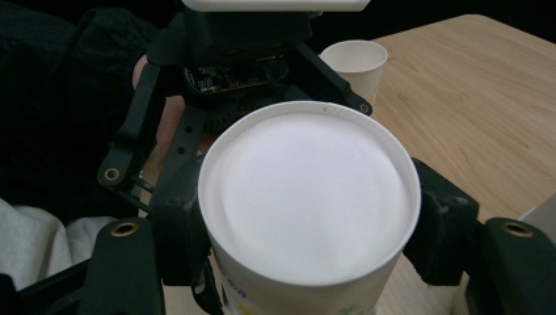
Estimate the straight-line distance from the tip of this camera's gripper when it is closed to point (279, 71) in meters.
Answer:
0.058

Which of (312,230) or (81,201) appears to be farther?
(81,201)

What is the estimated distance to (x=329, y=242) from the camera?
66mm

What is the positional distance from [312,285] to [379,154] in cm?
4.2

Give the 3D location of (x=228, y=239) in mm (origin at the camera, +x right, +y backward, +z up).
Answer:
(-11, -67, -19)

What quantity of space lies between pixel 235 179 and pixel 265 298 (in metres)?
0.030

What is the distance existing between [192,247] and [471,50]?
1.674 ft

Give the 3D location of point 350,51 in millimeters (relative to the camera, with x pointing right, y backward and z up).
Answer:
(88, -338, 127)

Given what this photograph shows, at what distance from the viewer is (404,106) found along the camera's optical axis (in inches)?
14.18

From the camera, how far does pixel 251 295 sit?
0.066m

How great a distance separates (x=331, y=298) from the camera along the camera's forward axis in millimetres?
59

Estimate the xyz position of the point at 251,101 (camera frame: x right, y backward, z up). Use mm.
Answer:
(-13, -140, 28)

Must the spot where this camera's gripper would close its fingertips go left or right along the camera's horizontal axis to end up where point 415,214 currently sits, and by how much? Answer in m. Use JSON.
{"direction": "right", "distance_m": 0.024}

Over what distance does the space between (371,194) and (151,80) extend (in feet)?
0.323

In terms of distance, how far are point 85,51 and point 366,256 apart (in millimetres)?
247

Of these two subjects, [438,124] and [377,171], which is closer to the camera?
[377,171]

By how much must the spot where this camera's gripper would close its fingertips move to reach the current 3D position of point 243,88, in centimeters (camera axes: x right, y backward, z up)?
(-2.4, -1.9, 4.0)

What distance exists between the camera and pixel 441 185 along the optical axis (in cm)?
7.7

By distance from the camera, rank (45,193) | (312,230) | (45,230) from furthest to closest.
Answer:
1. (45,193)
2. (45,230)
3. (312,230)

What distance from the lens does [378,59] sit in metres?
0.320

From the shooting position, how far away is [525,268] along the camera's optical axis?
53 millimetres

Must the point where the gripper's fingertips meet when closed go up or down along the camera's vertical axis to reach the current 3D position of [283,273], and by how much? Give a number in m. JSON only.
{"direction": "down", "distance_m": 0.017}

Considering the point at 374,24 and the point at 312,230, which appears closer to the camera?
the point at 312,230

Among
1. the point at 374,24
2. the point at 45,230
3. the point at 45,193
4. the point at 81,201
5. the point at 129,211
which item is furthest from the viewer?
the point at 374,24

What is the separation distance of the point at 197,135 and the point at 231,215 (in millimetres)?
60

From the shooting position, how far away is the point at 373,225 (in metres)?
0.068

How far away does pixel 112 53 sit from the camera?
21.7cm
